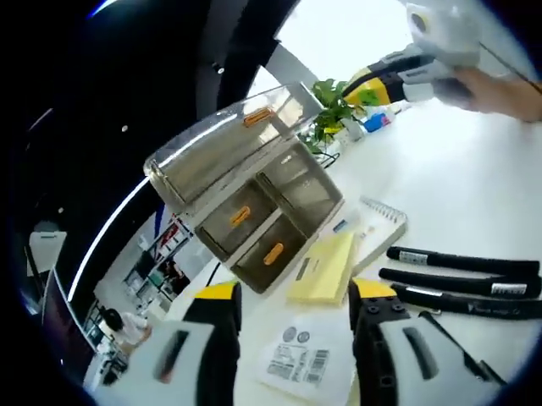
The z-distance from the camera to point (236, 161) is fifteen centimetres.
Comparing point (340, 337) with point (223, 227), the object at greater depth is point (223, 227).
The distance between the lens and point (329, 251) is nineteen centimetres.
The camera's distance to point (330, 101) comes out to sixty-nine centimetres.
